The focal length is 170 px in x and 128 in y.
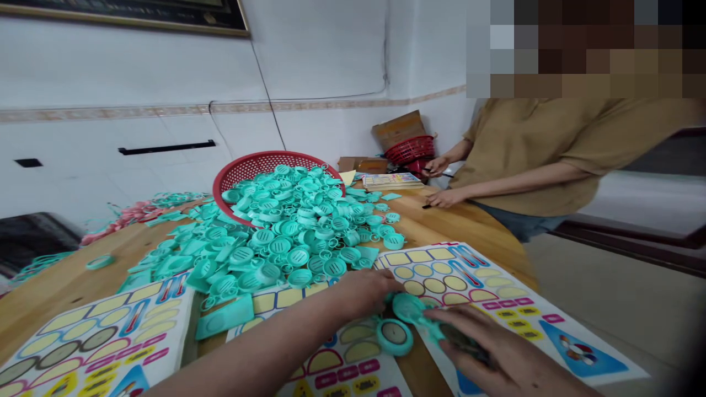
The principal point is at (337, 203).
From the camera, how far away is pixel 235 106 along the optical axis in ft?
4.095

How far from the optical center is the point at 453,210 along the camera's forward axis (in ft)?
1.937

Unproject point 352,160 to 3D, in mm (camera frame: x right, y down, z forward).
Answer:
(137, -523, 1583)

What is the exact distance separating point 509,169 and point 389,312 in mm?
600

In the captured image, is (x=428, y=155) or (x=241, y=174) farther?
(x=428, y=155)

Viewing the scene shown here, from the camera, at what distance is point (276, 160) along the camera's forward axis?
0.637m

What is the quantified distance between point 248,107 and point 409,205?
1464 millimetres

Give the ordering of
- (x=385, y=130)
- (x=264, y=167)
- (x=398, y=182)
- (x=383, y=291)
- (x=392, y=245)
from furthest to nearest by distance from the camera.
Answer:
1. (x=385, y=130)
2. (x=398, y=182)
3. (x=264, y=167)
4. (x=392, y=245)
5. (x=383, y=291)

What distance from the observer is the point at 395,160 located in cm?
180.4

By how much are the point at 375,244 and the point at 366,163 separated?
1.252 meters

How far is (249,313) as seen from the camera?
0.291m

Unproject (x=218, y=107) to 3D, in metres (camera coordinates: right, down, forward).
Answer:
(-0.836, -0.897, 1.214)

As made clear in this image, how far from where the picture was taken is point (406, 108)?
195.1cm

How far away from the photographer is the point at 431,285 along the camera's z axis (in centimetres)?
31.6

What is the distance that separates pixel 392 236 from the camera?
44.4 cm

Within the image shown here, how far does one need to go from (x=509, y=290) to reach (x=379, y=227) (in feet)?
0.914

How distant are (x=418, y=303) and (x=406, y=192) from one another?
638 mm

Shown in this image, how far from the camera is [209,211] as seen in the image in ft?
2.289

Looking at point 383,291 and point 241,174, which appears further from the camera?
point 241,174

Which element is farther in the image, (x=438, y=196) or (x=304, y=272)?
(x=438, y=196)

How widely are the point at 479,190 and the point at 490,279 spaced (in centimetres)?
34.0

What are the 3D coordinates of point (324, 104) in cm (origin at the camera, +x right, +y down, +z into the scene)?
(-10.8, -114.1, 151.0)

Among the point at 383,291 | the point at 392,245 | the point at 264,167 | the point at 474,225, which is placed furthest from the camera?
the point at 264,167
